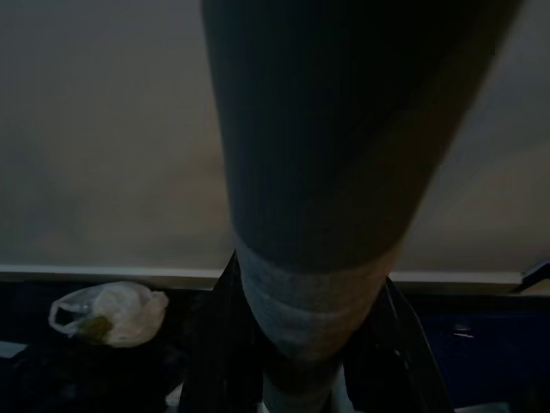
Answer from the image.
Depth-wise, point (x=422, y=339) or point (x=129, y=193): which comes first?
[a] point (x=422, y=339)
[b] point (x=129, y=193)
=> a
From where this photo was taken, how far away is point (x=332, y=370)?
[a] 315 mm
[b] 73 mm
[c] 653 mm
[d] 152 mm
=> b
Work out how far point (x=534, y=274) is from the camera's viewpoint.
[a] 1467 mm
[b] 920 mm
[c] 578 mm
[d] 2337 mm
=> c
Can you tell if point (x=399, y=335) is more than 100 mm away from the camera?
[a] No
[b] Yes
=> a
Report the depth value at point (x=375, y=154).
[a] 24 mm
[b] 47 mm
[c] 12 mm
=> b
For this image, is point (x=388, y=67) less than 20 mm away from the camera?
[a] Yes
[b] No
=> b
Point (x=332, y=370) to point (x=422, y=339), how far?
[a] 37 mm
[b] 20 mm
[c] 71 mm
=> b
